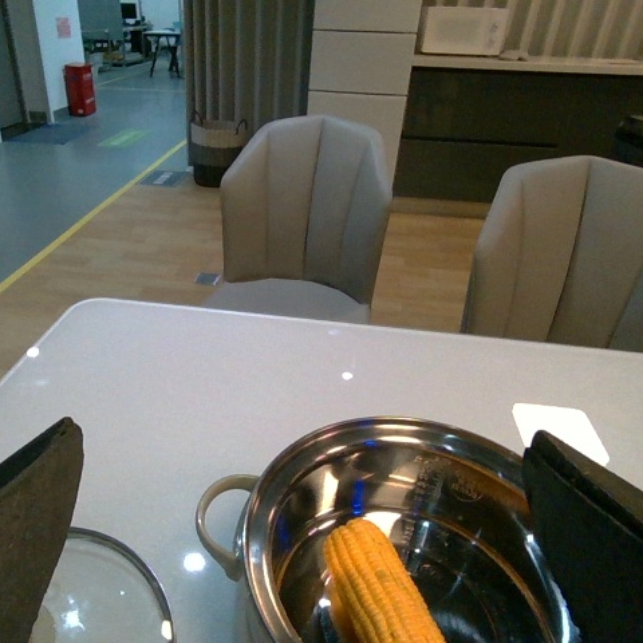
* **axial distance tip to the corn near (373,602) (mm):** 121
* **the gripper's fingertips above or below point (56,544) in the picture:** above
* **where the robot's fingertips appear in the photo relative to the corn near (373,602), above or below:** above
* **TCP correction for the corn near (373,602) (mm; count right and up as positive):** (65, -237)
